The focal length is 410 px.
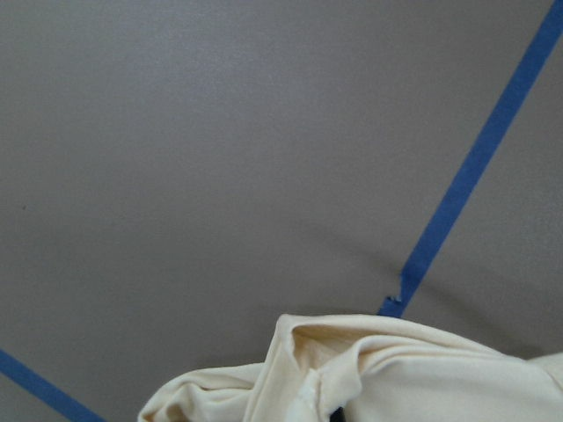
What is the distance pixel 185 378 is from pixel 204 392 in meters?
0.012

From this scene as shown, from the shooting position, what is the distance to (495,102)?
7.28 inches

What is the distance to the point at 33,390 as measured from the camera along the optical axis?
206mm

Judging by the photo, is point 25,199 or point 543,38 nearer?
point 543,38

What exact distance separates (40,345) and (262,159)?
0.148 m

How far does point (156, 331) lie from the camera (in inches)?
7.78

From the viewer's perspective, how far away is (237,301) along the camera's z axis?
19.2 cm

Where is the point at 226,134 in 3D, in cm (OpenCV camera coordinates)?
(-2.7, -3.6, 19.8)

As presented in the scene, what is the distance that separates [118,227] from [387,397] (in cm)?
14.9

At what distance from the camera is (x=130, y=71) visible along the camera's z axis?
0.209 m

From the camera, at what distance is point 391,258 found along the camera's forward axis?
18.5cm

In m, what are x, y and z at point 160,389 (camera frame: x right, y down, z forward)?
(-0.058, 0.086, 0.194)

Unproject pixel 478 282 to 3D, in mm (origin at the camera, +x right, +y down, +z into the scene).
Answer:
(86, 32, 179)

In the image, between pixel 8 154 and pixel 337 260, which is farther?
pixel 8 154

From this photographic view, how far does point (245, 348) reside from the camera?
190 mm

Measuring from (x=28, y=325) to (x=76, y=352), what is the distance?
0.097 ft

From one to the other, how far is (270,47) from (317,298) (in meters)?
0.123

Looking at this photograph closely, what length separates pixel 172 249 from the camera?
0.200 meters

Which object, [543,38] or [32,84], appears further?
[32,84]

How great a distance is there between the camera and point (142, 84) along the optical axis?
207 mm

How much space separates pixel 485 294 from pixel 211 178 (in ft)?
0.446
